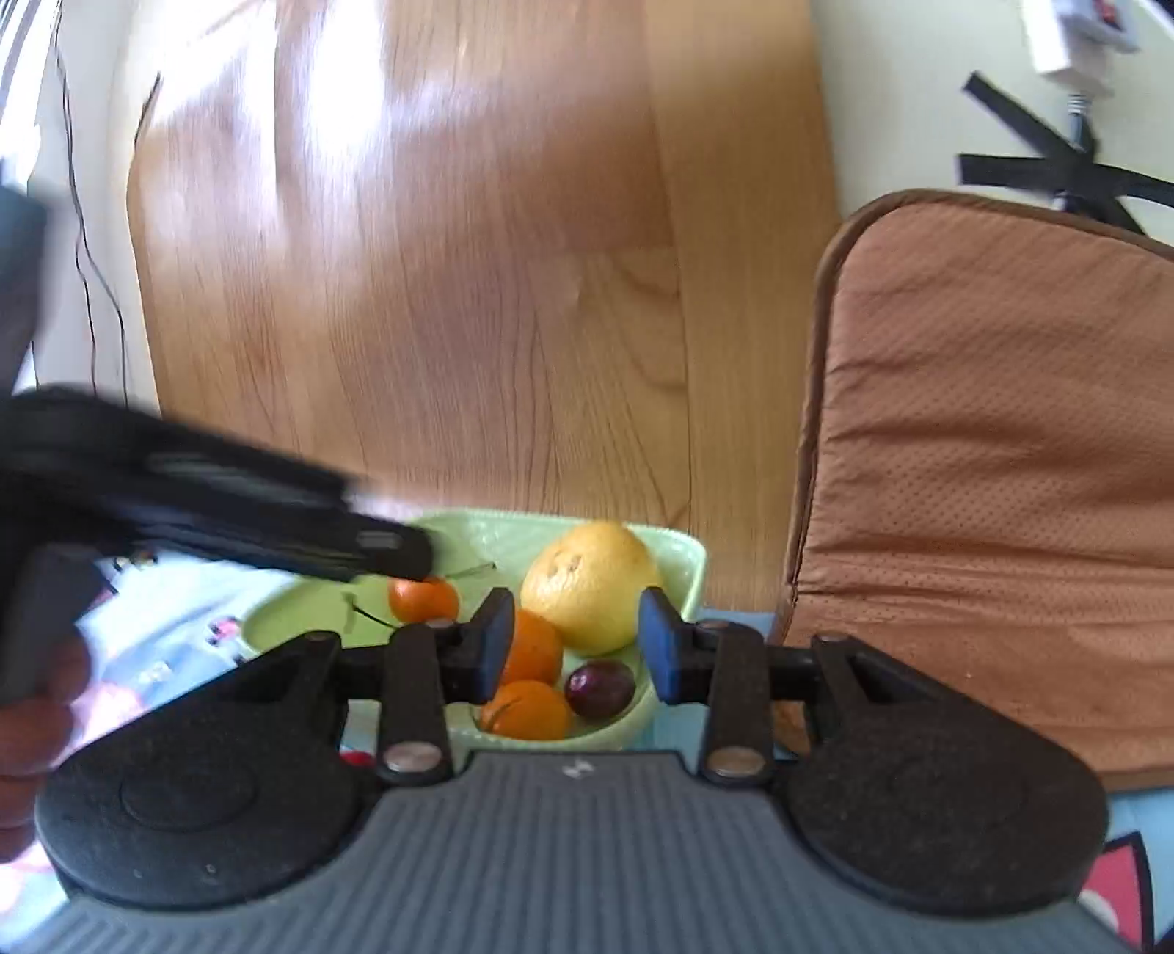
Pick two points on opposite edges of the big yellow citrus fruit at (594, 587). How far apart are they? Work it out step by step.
Physical size ≈ 5.4 cm
Opposite edges: (557, 629), (638, 539)
Size in the image = √((638 - 557)² + (629 - 539)²) = 121 px
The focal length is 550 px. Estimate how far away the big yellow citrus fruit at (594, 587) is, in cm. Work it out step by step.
Depth = focal length × physical size / size in the image = 550 × 5.4 / 121 = 24.5 cm
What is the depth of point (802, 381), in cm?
27.9
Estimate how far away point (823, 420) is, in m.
0.270
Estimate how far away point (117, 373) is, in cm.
58.9
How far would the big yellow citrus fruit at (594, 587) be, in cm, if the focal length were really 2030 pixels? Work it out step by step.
Depth = focal length × physical size / size in the image = 2030 × 5.4 / 121 = 90.6 cm
